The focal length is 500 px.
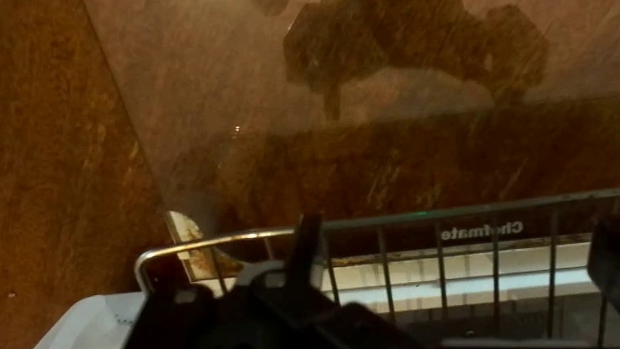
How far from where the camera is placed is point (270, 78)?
0.748 feet

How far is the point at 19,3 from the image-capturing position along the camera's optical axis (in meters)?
0.22

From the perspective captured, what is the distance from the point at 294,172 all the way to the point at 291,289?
0.461ft

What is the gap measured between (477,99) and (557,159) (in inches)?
2.05

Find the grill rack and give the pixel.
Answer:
(430, 216)

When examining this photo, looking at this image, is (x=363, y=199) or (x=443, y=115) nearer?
(x=443, y=115)

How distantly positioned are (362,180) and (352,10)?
0.270ft

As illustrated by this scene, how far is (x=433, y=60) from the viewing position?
21.6 cm

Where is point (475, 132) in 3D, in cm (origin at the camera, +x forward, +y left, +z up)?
(22.9, -7.9, 2.0)

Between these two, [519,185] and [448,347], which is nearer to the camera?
[448,347]

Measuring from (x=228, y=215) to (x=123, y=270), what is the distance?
0.242 feet

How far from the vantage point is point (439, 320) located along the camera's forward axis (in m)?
0.26

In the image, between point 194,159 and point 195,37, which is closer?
point 195,37

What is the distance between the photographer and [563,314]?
24.5 centimetres

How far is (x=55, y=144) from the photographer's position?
25.5 cm

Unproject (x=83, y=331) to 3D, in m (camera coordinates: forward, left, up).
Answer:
(0.218, 0.094, -0.066)

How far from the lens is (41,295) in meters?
0.30

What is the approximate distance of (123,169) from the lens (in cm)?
25.9
